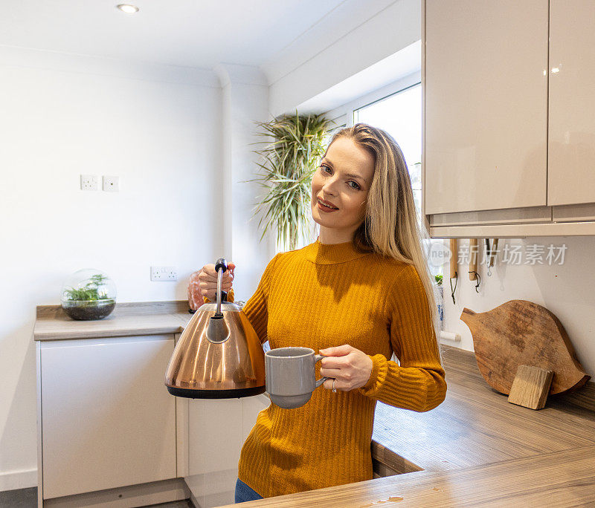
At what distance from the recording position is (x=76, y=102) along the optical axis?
10.1 ft

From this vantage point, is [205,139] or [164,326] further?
[205,139]

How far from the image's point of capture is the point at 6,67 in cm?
294

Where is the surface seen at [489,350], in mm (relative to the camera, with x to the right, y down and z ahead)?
(574, 289, 1702)

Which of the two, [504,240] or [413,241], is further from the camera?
[504,240]

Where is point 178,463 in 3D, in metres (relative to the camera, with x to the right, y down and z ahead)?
(-0.58, 1.02, 2.77)

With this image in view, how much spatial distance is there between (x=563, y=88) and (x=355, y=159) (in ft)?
1.45

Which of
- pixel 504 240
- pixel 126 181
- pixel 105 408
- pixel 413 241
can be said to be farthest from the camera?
pixel 126 181

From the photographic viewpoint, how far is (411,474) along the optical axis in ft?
3.25

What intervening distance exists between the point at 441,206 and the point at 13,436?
263 cm

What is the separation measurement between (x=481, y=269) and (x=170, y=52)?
2.06 metres

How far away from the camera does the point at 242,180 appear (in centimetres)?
333

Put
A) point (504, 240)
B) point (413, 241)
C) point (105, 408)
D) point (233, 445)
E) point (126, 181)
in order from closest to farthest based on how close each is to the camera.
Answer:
point (413, 241) → point (504, 240) → point (233, 445) → point (105, 408) → point (126, 181)

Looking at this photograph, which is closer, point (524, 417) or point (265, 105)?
point (524, 417)

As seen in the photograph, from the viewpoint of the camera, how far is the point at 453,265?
2.01 meters

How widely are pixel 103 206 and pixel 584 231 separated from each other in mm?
2613

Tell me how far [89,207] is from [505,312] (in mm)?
2310

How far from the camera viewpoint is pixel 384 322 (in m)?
1.13

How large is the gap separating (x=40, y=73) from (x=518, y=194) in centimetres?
267

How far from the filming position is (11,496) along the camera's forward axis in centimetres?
290

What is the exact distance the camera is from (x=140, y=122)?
10.6 feet

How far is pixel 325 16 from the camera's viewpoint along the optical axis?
2.50 meters

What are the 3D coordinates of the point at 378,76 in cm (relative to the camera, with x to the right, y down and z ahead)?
(36, -78, 247)
